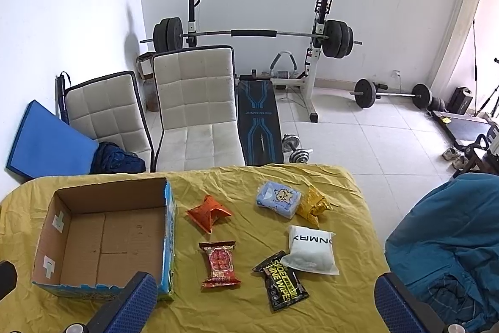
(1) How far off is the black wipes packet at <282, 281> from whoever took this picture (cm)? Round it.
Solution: approximately 55 centimeters
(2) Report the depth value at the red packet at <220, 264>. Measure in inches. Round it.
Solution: approximately 22 inches
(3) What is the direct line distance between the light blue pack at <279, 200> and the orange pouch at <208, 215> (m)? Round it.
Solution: approximately 0.18 meters
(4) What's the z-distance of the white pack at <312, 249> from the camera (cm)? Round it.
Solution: approximately 56 centimeters
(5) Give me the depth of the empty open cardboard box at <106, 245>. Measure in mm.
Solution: approximately 561 millimeters
